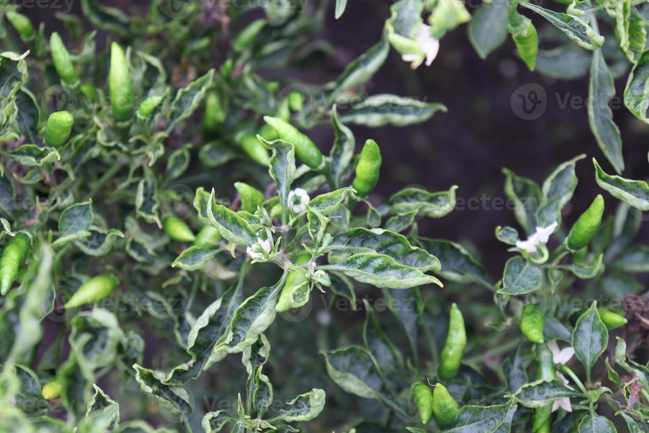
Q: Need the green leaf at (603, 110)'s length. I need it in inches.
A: 2.4
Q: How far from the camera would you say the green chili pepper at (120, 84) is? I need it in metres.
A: 0.339
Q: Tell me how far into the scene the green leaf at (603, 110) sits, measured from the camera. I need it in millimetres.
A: 347
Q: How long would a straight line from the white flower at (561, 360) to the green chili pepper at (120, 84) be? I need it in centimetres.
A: 20.4
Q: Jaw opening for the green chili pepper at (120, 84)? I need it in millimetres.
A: 9
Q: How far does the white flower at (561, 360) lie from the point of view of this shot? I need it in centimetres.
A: 34.6
